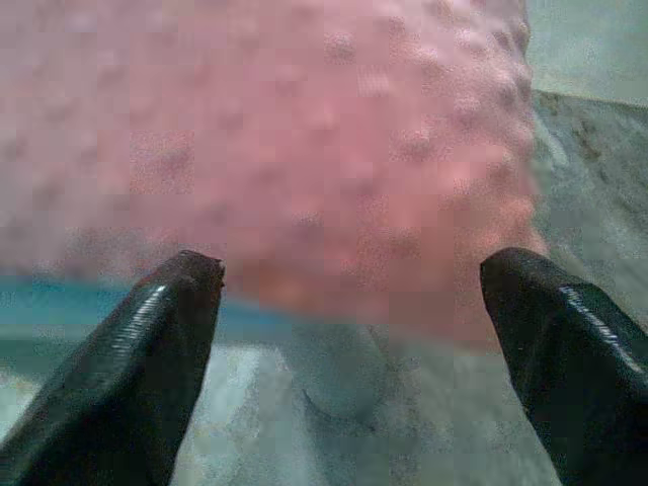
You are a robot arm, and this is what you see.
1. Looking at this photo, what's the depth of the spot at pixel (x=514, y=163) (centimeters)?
Maybe 12.5 centimeters.
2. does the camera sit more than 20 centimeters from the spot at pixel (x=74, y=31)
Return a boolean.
false
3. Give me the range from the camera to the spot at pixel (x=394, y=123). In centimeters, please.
Roughly 11.9 centimeters from the viewpoint.
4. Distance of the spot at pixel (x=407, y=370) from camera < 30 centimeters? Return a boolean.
false
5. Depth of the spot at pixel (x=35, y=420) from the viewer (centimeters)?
It's roughly 5.3 centimeters from the lens.
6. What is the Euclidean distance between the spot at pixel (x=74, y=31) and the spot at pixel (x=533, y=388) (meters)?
Around 0.165 meters.
